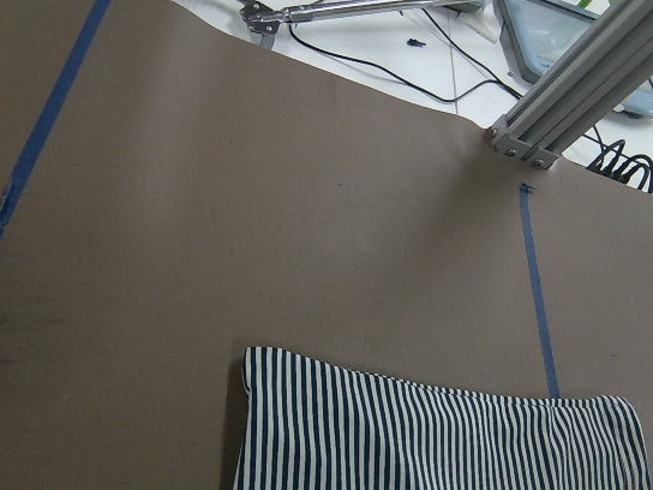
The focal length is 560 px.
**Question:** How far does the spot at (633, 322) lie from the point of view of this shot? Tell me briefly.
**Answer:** Approximately 50.1 centimeters.

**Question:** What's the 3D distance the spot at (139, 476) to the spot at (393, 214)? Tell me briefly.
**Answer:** Roughly 26.2 centimeters.

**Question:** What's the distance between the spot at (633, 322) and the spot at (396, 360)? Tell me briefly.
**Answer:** ~25.6 centimeters

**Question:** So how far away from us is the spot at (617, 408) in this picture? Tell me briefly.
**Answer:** Close to 43.1 centimeters.

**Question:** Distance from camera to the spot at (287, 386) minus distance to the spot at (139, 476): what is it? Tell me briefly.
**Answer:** Looks like 4.8 centimeters.

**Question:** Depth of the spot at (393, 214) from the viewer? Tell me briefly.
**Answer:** Roughly 45.3 centimeters from the viewpoint.

